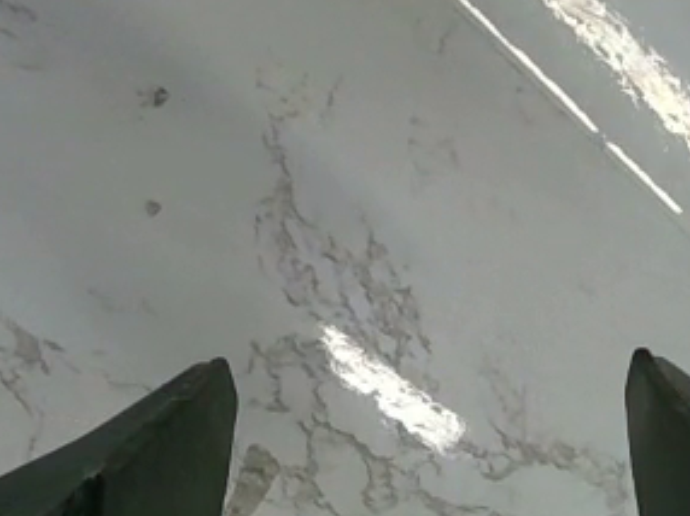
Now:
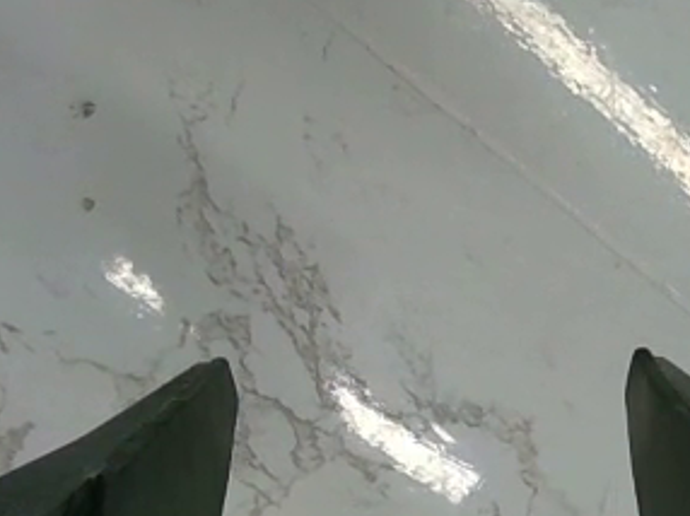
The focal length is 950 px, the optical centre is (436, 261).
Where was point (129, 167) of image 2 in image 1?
[203, 167]
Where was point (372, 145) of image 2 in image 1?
[485, 155]
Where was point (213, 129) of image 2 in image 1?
[304, 127]
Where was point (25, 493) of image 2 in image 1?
on the gripper
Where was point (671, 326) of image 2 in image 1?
out of view
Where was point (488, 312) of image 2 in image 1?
[593, 346]
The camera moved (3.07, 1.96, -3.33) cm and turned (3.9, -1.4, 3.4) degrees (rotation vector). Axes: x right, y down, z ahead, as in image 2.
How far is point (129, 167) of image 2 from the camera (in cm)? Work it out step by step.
Same point in image 1: (203, 167)
Lens distortion: small
Corrected for the turn = (203, 167) rotated by (-3.9, 1.4, -3.4) degrees = (225, 245)
Parallax in x = 225 - 129 = 96 px
Pixels from centre = 225 - 436 = -211 px
Depth = (focal length * move right - pixels from centre * move ahead) / parallax = (950 * 3.07 - (-211) * (-3.33)) / 96 = (2916.5 - 702.63) / 96 = 2213.87 / 96 = 23.1 cm
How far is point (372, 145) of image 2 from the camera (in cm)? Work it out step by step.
Same point in image 1: (485, 155)
Lens distortion: small
Corrected for the turn = (485, 155) rotated by (-3.9, 1.4, -3.4) degrees = (504, 217)
Parallax in x = 504 - 372 = 132 px
Pixels from centre = 504 - 436 = 68 px
Depth = (focal length * move right - pixels from centre * move ahead) / parallax = (950 * 3.07 - 68 * (-3.33)) / 132 = (2916.5 - (-226.44)) / 132 = 3142.94 / 132 = 23.8 cm
